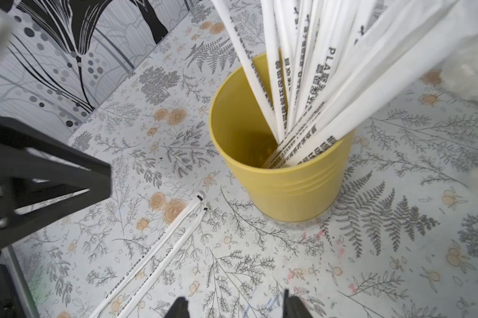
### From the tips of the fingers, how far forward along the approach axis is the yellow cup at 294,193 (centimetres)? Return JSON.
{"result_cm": 9.6}

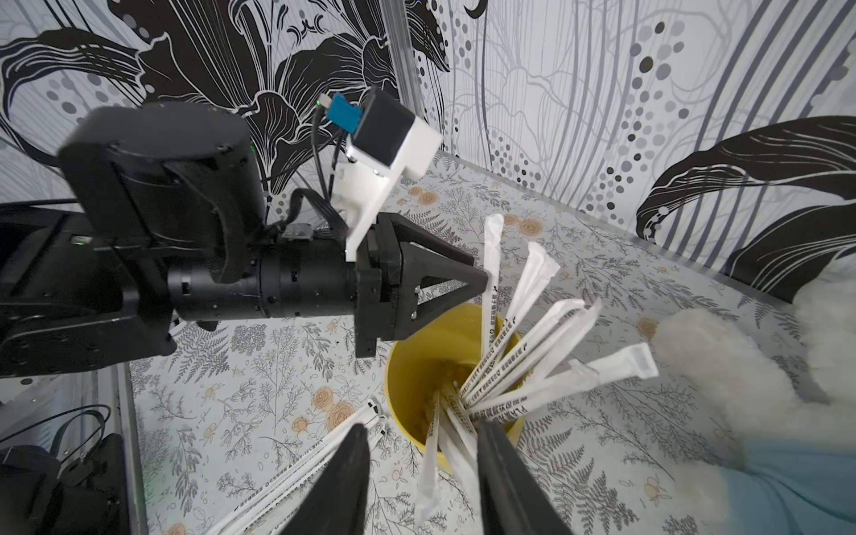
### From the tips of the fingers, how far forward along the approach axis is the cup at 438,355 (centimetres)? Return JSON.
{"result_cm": 18.3}

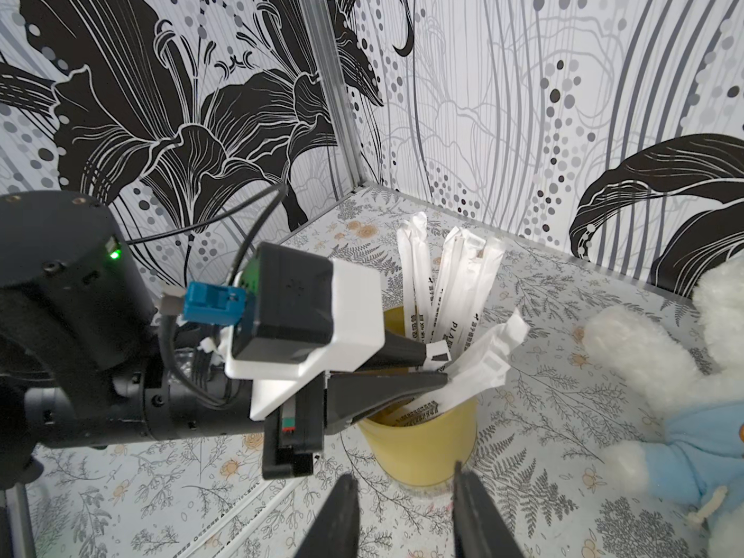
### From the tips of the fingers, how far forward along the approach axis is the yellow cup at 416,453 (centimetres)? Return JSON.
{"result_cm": 13.6}

